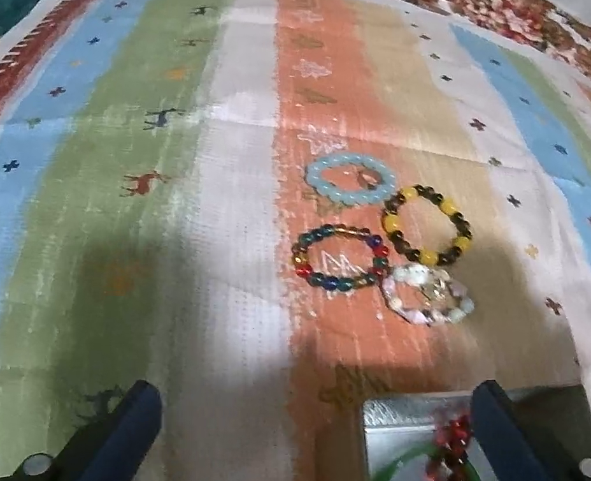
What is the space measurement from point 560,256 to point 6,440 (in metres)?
0.460

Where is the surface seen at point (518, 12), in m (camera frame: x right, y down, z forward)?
(0.543, -0.592, 0.748)

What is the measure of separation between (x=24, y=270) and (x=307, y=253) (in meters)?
0.198

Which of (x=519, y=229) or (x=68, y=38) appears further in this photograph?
(x=68, y=38)

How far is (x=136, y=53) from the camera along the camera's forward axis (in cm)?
39.0

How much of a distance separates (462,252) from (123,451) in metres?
0.283

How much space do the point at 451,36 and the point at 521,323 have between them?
54.7 centimetres

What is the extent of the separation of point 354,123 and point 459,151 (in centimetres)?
11.5

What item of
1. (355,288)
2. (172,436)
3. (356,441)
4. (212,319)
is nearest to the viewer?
(356,441)

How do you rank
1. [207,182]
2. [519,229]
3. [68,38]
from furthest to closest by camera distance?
[68,38] → [519,229] → [207,182]

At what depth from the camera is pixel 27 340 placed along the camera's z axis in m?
0.192

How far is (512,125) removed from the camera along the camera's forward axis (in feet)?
1.451

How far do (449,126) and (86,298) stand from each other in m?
0.390

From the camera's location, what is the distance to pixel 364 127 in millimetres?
367

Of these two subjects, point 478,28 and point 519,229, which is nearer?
point 519,229

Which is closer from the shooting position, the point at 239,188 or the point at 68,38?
the point at 239,188

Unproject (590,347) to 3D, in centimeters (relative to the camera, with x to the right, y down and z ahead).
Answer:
(25.0, 8.5, 25.5)

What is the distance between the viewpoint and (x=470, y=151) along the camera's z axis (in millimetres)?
381

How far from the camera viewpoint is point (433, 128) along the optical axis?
394mm

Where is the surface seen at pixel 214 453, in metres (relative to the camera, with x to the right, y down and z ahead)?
(-0.043, 0.108, 0.177)

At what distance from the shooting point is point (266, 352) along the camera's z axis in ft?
0.716

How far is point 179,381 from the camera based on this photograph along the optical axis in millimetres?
197

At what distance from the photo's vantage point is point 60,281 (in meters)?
0.220
